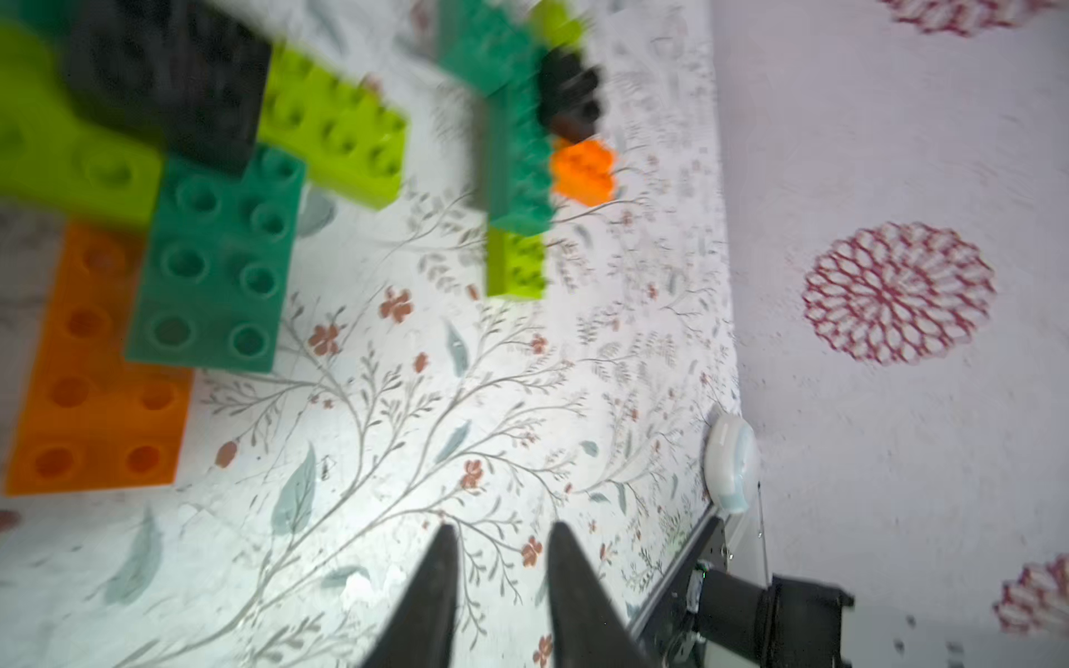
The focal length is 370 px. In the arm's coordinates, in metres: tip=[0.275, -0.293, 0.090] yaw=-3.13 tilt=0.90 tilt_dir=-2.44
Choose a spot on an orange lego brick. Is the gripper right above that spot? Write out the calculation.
Orange lego brick: pixel (102, 423)
Going straight down, the gripper lands at: (360, 464)
Error right in the picture ≈ -0.076 m
Error up in the picture ≈ 0.030 m
Picture right, in the arm's axes = (cos(yaw), sin(yaw)) = (cos(-3.13), sin(-3.13)) = (-1.000, -0.012)
Picture up, in the arm's axes = (-sin(yaw), cos(yaw)) = (0.012, -1.000)
Move = error right × picture right + error up × picture up = -0.076 × (-1.000, -0.012) + 0.030 × (0.012, -1.000) = (0.076, -0.029) m
Goal = tip + move = (0.275, -0.293) + (0.076, -0.029) = (0.351, -0.322) m
Length of the move = √(0.076² + (-0.029)²) = 0.081 m
Lined up (within 0.02 m)? 0.081 ≥ 0.02, so no
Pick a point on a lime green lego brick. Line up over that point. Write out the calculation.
Lime green lego brick: pixel (514, 254)
Going straight down, the gripper lands at: (360, 464)
Error right in the picture ≈ 0.078 m
Error up in the picture ≈ 0.096 m
Picture right, in the arm's axes = (cos(yaw), sin(yaw)) = (cos(-3.13), sin(-3.13)) = (-1.000, -0.012)
Picture up, in the arm's axes = (-sin(yaw), cos(yaw)) = (0.012, -1.000)
Move = error right × picture right + error up × picture up = 0.078 × (-1.000, -0.012) + 0.096 × (0.012, -1.000) = (-0.077, -0.097) m
Goal = tip + move = (0.275, -0.293) + (-0.077, -0.097) = (0.198, -0.390) m
Length of the move = √((-0.077)² + (-0.097)²) = 0.124 m
Lined up before the move (within 0.02 m)? 0.124 ≥ 0.02, so no
